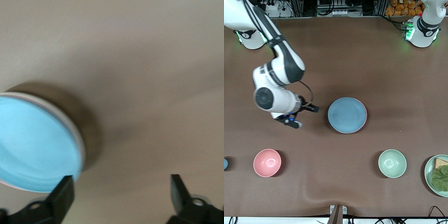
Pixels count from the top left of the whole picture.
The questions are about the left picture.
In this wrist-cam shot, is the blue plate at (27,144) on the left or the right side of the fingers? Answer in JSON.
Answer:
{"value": "left"}
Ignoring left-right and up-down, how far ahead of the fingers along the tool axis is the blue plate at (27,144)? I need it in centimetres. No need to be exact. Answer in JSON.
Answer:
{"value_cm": 13}
